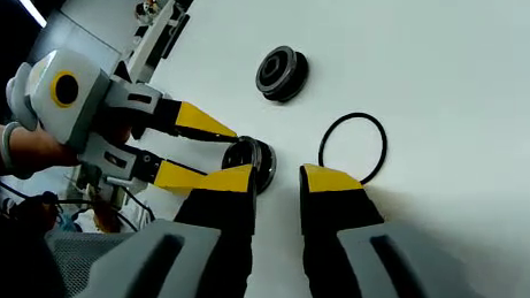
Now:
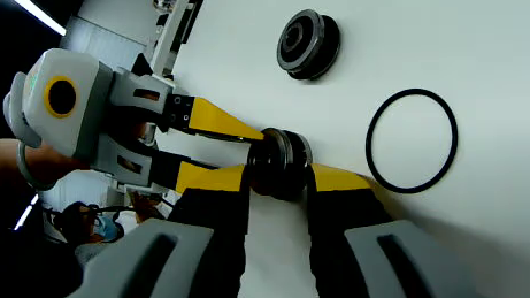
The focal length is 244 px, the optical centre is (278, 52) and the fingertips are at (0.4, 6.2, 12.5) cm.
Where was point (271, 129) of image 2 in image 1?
[247, 137]
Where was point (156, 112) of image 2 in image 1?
[148, 112]
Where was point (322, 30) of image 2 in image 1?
[294, 63]
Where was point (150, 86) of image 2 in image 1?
[142, 92]
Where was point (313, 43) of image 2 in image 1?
[286, 73]
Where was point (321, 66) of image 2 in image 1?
[290, 91]
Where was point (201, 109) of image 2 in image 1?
[187, 112]
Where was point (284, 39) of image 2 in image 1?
[263, 68]
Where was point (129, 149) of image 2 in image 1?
[115, 146]
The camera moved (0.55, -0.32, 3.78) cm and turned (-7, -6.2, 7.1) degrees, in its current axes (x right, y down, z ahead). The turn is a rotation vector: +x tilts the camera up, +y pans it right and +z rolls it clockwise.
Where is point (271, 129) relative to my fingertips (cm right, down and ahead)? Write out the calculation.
Same point in image 1: (247, 137)
Lens distortion: too large to triangulate
Depth by eye ≈ 13.4 cm
Right of the camera ≈ -0.4 cm
Down from the camera ≈ 4.4 cm
Offset = (right, down, depth) - fingertips = (-0.4, 4.4, 13.4) - (0.4, 6.2, 12.5) = (-0.8, -1.8, 0.9) cm
Would closing now pinch that exact spot? maybe
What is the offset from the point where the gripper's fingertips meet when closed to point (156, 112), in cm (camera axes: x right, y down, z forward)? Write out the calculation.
Same point in image 1: (148, 112)
Lens distortion: large, but it has little effect on this depth
Without the rotation = (148, 112) rotated by (7, 6.2, -7.1) degrees = (189, 92)
Disparity in x = 189 - 156 = 33 px
Pixels from centre = 189 - 278 = -89 px
Depth = (focal length × move right - pixels from centre × move ahead) / disparity = (244 × 0.55 - (-89) × 3.78) / 33 = (134.2 - (-336.42)) / 33 = 470.62 / 33 = 14.3 cm
Right of the camera ≈ -8.0 cm
Down from the camera ≈ 3.9 cm
Offset = (right, down, depth) - fingertips = (-8.0, 3.9, 14.3) - (0.4, 6.2, 12.5) = (-8.4, -2.3, 1.8) cm
Would closing now pinch that exact spot? no
